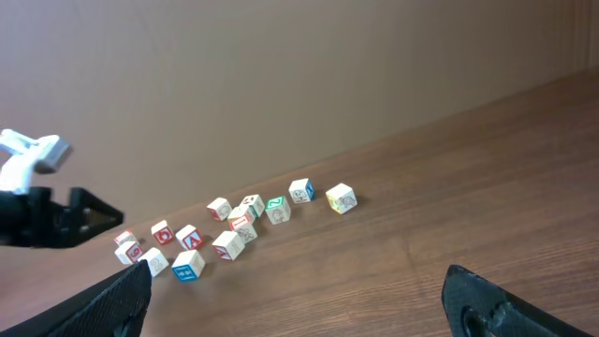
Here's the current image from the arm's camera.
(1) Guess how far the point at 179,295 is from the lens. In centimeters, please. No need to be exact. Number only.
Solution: 42
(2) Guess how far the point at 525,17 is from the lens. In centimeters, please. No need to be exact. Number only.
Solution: 53
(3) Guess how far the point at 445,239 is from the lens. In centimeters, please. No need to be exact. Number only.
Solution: 34
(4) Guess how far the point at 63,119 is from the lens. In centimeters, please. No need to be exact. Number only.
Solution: 60
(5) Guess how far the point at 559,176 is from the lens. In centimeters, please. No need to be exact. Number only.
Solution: 36
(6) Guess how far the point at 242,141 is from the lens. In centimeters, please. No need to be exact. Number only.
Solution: 62
